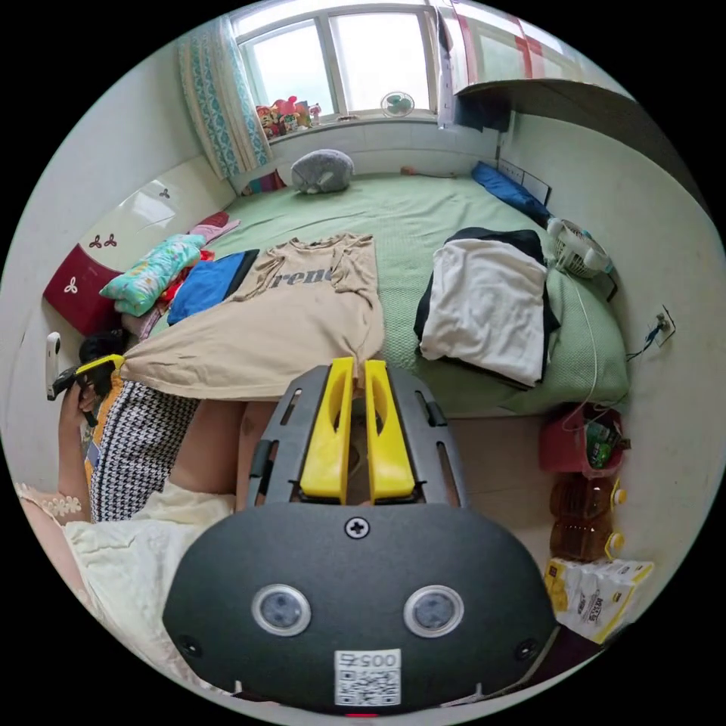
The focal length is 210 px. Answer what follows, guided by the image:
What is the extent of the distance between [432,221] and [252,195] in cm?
153.9

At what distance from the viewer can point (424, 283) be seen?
46.7cm

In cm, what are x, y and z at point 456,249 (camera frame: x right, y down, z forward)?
(18.4, -23.6, 36.4)

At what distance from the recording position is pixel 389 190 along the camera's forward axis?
0.87 meters

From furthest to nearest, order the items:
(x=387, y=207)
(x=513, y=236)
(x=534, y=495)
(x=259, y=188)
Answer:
(x=259, y=188)
(x=387, y=207)
(x=534, y=495)
(x=513, y=236)

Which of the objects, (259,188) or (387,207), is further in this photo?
(259,188)

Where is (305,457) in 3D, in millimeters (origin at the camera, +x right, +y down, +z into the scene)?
(-21, 32, 68)

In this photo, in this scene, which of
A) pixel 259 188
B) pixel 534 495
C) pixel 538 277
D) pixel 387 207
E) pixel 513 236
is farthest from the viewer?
pixel 259 188

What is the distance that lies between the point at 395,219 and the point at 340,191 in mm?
600

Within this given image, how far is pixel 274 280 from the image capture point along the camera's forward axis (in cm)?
56.4

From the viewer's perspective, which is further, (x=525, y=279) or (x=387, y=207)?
(x=387, y=207)

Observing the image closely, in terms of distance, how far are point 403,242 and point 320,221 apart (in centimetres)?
40.5

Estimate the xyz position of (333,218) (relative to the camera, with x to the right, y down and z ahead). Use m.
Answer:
(-0.127, -0.604, 0.733)

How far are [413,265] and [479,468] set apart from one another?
72.2 centimetres

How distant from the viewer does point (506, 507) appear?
1.868 feet

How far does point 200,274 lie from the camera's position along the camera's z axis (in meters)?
0.57

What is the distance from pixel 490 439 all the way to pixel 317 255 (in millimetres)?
895

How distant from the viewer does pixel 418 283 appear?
46.9cm

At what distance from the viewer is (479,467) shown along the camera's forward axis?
66.0 cm

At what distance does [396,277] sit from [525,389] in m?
0.38

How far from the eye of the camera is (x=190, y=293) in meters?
0.52

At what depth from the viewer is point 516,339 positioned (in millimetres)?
309

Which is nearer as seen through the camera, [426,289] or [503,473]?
[426,289]
